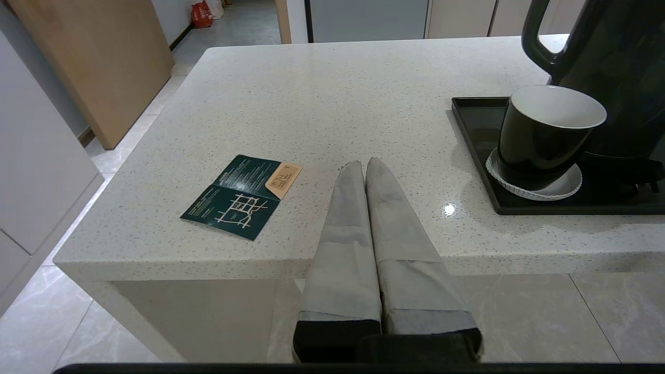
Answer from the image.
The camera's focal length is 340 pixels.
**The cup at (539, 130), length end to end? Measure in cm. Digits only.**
12.0

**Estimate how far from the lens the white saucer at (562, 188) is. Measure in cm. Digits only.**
38.5

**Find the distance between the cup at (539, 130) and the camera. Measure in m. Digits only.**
0.332

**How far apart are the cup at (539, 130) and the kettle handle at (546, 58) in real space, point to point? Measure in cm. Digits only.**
15.4

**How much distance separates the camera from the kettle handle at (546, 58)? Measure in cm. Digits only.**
42.2

